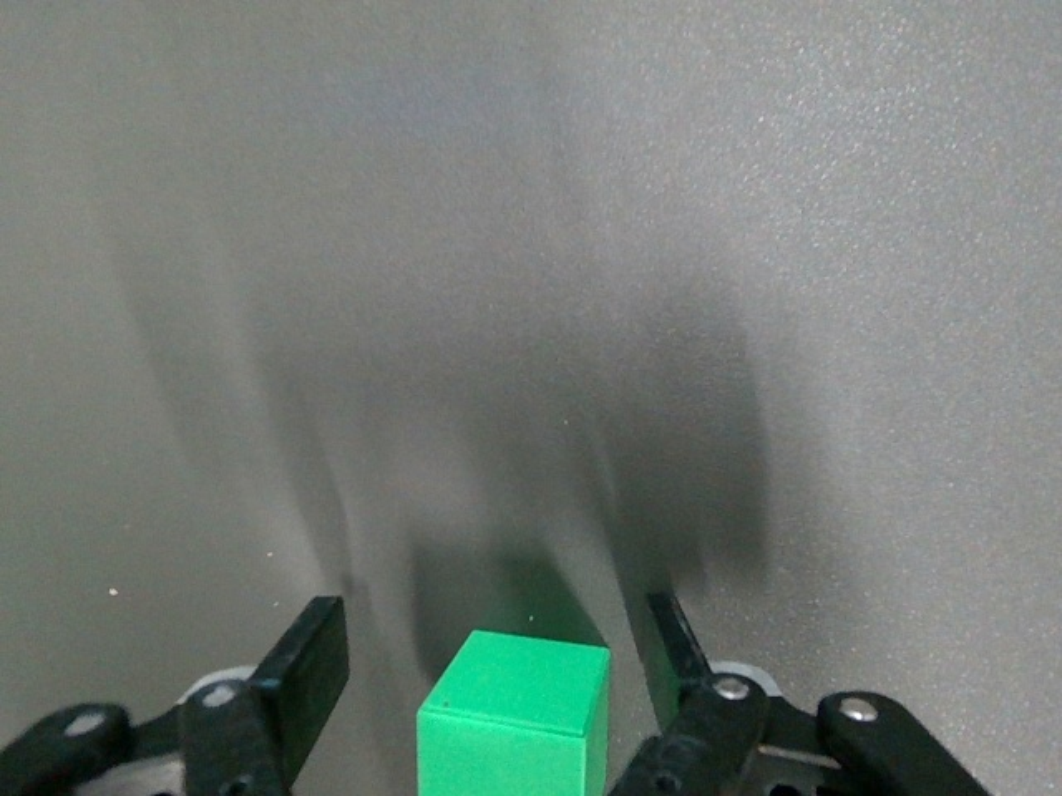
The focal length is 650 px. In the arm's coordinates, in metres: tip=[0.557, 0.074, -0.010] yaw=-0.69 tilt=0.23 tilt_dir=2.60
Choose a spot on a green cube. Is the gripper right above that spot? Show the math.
Green cube: pixel (511, 722)
Spot straight below the gripper: (495, 648)
Gap right in the image ~ 0.015 m
Gap up in the image ~ 0.007 m (measured parallel to the ground, though from here the point appears below the landing spot)
Image right, in the arm's axes = (cos(yaw), sin(yaw)) = (cos(-0.69), sin(-0.69)) = (0.771, -0.637)
Image up, in the arm's axes = (-sin(yaw), cos(yaw)) = (0.637, 0.771)
Move = gap right * image right + gap up * image up = 0.015 * (0.771, -0.637) + 0.007 * (0.637, 0.771) = (0.016, -0.004) m
New position = tip + move = (0.557, 0.074) + (0.016, -0.004) = (0.573, 0.070) m
Distance to move = sqrt(0.016**2 + (-0.004)**2) = 0.016 m
Lined up (within 0.02 m)? 0.016 < 0.02, so yes
